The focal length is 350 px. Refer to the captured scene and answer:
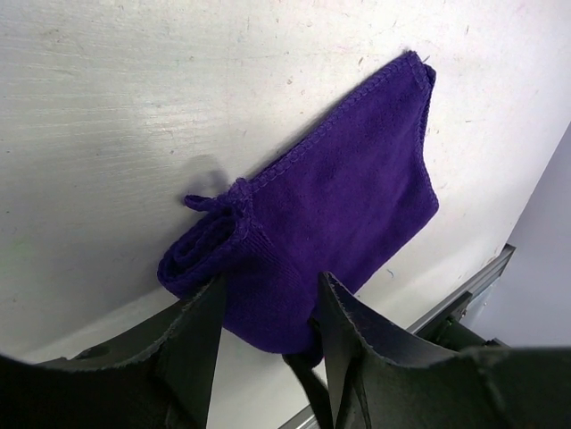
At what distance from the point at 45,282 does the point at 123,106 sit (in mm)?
64

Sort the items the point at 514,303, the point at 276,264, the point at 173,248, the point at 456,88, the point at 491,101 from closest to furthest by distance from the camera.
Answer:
the point at 173,248
the point at 276,264
the point at 456,88
the point at 491,101
the point at 514,303

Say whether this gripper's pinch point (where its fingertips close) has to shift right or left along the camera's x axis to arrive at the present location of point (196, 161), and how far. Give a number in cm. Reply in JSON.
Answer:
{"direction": "left", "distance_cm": 2.7}

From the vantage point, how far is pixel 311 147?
164 mm

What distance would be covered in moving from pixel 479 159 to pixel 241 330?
28.9cm

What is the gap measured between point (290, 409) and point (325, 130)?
260mm

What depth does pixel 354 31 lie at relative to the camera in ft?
0.504

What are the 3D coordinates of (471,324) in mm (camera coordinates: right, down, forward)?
(421, 251, 806)

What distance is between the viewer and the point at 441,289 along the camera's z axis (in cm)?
47.7

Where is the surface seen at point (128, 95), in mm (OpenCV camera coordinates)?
(-49, -37, 105)

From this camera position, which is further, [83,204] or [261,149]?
[261,149]

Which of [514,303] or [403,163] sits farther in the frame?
[514,303]

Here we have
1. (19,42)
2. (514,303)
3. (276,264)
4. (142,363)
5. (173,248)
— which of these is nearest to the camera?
(142,363)

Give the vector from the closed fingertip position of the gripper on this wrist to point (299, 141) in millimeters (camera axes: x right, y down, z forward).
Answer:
(12, -60, 14)

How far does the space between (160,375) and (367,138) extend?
15.5 cm

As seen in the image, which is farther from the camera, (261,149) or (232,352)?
(232,352)

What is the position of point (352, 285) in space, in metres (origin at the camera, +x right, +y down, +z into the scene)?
(0.045, 0.050, 0.256)

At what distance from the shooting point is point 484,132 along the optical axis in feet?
1.024

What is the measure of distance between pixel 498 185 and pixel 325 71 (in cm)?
36.4

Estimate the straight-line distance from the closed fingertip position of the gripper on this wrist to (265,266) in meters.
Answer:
0.013

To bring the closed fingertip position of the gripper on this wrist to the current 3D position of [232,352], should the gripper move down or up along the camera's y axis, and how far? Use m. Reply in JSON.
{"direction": "down", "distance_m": 0.056}

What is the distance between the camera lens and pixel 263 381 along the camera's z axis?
0.251 meters

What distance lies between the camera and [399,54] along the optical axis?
182 millimetres

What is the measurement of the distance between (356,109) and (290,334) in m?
0.123

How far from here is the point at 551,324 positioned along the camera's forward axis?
27.04 inches

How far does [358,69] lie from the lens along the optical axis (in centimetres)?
16.6

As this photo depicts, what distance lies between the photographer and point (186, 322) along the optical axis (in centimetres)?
9.1
